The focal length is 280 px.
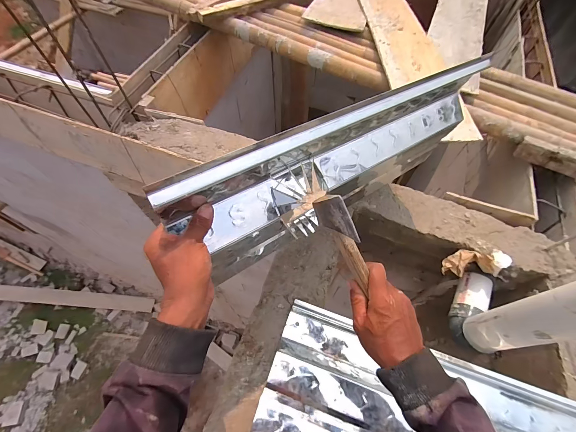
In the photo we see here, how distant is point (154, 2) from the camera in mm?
1212

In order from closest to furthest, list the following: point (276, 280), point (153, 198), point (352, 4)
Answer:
1. point (153, 198)
2. point (276, 280)
3. point (352, 4)

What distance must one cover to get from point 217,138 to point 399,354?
759mm

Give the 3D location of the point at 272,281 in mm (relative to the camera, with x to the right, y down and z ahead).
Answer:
(-37, 152, 647)

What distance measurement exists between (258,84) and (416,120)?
5.051ft

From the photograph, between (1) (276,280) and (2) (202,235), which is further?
(1) (276,280)

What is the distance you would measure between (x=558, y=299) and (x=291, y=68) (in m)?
2.132

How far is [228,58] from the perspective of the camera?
1.372 metres

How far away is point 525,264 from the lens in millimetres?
681

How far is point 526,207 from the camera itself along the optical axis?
78.5 cm

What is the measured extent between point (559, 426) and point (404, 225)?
0.468 metres

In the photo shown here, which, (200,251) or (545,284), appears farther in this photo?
(545,284)

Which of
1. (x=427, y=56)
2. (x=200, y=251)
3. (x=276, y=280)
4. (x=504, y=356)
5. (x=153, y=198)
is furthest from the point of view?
(x=427, y=56)

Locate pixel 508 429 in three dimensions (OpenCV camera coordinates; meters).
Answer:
(0.401, 0.389, 0.503)

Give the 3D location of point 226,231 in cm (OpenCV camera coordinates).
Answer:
(-7.9, 2.0, 36.0)

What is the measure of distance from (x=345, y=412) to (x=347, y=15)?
1315 mm

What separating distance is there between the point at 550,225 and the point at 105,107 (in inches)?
57.00

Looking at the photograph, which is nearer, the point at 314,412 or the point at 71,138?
the point at 314,412

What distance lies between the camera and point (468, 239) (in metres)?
0.707

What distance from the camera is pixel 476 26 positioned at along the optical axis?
109.3 cm

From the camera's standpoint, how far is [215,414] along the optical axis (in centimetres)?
50.9

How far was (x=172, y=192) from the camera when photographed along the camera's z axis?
27.8 centimetres

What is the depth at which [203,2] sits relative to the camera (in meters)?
1.069
